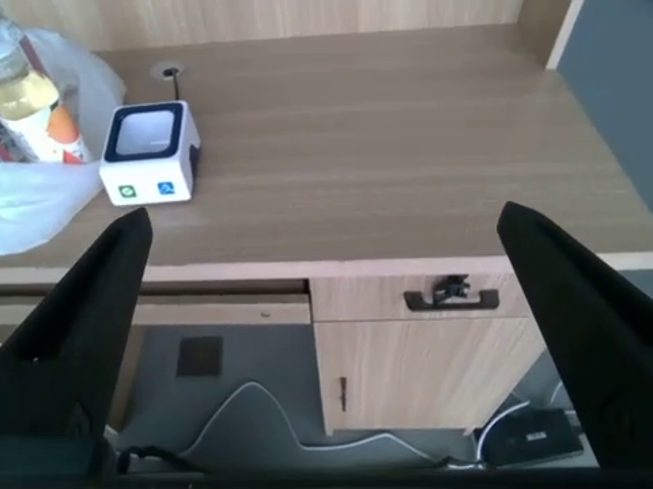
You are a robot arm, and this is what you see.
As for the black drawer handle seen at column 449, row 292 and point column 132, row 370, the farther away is point column 132, row 370.
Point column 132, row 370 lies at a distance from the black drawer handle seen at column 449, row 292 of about eighty-five centimetres.
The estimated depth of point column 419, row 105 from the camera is sixty centimetres.
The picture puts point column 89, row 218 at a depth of forty-nine centimetres.
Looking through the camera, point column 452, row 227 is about forty-eight centimetres away.
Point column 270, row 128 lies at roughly fifty-six centimetres from the camera.
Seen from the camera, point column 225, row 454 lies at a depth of ninety-three centimetres.
